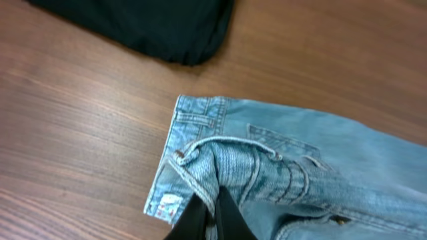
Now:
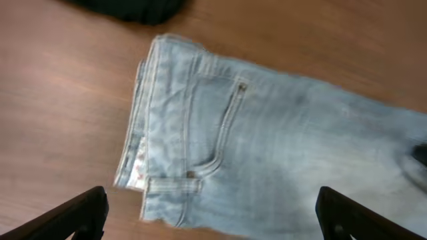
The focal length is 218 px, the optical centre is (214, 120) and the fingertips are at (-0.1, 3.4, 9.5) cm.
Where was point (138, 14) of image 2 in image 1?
[180, 57]
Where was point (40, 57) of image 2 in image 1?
[97, 88]
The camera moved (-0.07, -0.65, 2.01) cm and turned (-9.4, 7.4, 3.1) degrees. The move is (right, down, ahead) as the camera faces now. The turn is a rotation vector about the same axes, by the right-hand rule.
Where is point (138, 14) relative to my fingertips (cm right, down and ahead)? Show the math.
Same point in image 1: (180, 57)
Lens distortion: small
With the camera's turn undone = (180, 57) rotated by (9.4, -7.4, -3.1) degrees = (142, 16)
Parallax in x = 142 - 138 = 4 px, too small to triangulate
Estimated depth ≈ 22.5 cm
Right of the camera ≈ -7.9 cm
Down from the camera ≈ -11.1 cm
Offset = (right, down, depth) - fingertips = (-7.9, -11.1, 22.5) - (-0.1, 3.4, 9.5) = (-7.8, -14.5, 13.0) cm
Between the fingers? no
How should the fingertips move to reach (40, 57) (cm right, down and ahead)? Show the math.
Same point in image 1: (97, 88)
Lens distortion: small, but the parallax is too slight for a reliable depth
Estimated depth ≈ 23.2 cm
Right of the camera ≈ -18.8 cm
Down from the camera ≈ -6.9 cm
Offset = (right, down, depth) - fingertips = (-18.8, -6.9, 23.2) - (-0.1, 3.4, 9.5) = (-18.7, -10.3, 13.7) cm
Between the fingers? no
